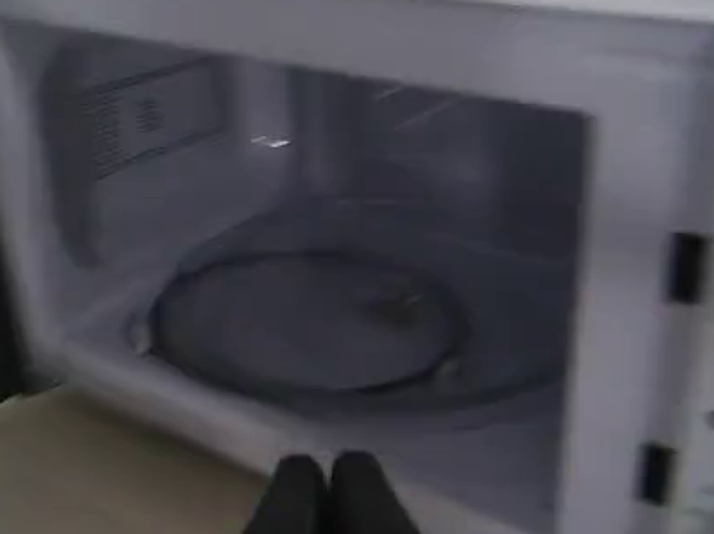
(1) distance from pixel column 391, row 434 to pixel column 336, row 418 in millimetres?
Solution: 28
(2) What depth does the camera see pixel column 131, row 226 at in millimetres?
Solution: 527
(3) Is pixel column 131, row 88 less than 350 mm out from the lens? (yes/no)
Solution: no
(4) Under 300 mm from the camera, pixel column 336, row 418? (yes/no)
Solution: no
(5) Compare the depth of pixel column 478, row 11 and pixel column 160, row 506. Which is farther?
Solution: pixel column 160, row 506
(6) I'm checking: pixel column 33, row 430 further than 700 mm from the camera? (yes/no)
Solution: no
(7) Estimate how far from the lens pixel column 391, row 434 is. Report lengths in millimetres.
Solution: 405
